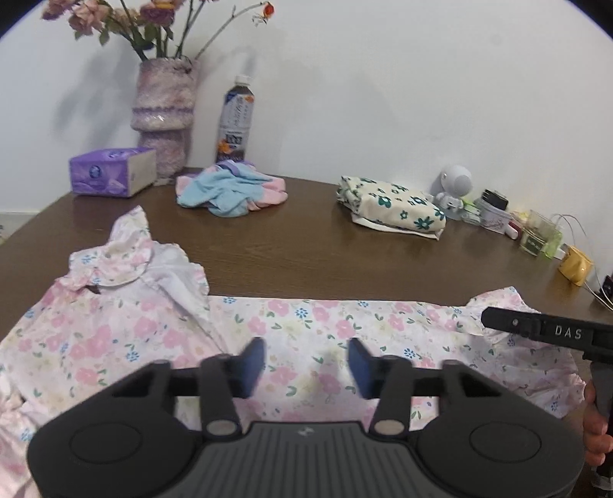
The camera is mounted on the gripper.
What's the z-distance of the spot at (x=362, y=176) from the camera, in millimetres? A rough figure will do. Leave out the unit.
637
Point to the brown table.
(x=287, y=249)
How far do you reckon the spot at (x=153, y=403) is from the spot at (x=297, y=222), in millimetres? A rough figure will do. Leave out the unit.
352
